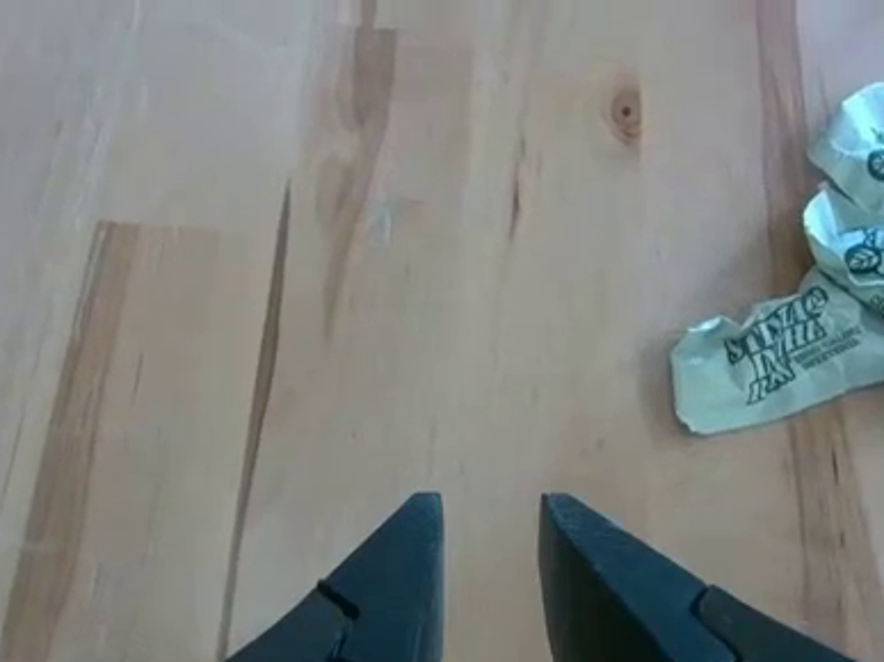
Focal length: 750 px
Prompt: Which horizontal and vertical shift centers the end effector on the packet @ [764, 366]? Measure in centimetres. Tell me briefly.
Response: It needs 6.3 centimetres to the right and 0.6 centimetres up.

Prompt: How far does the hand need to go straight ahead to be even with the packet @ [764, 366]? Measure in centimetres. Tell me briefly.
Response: About 6.3 centimetres along the axis.

